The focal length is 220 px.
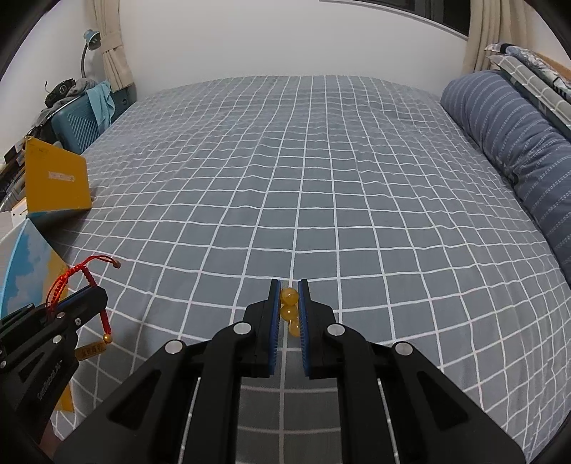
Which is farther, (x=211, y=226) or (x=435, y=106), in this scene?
(x=435, y=106)

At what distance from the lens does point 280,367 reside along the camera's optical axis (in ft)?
0.511

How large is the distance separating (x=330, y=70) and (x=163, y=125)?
0.693 meters

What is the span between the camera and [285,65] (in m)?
0.735

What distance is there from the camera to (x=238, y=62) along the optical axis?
72.7 cm

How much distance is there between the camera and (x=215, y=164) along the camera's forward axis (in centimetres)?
38.8

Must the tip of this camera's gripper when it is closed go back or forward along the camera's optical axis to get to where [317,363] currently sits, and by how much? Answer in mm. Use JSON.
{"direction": "back", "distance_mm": 68}

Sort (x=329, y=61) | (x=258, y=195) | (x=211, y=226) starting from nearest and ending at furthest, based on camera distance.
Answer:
(x=211, y=226) < (x=258, y=195) < (x=329, y=61)

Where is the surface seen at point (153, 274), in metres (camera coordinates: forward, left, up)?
(0.217, 0.159, -0.049)

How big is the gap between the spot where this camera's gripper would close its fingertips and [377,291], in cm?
11.6

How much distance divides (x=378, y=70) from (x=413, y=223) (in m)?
0.823

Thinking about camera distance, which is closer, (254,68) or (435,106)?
(435,106)

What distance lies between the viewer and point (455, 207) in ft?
0.987

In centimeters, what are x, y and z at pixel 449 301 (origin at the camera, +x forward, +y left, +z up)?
(18.5, -17.2, -7.4)

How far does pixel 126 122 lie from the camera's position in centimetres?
65.2

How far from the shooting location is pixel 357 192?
324mm

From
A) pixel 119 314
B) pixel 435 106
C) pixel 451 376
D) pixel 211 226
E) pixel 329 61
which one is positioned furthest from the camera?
pixel 329 61

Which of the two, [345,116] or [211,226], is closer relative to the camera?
[211,226]

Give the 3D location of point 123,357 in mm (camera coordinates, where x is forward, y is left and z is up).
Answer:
(146, 169, -126)

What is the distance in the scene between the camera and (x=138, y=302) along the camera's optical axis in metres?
0.191

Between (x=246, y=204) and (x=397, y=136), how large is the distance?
43.2 cm

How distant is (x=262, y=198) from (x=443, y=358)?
0.301 metres

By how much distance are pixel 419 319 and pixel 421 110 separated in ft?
2.448

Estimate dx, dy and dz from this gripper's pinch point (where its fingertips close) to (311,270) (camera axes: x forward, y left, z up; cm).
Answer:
(9.8, -2.0, -0.3)

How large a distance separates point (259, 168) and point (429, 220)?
29.0 cm

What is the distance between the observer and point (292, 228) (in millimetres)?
271

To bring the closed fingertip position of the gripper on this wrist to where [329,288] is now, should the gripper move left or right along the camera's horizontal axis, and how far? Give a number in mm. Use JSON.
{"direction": "right", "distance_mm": 37}
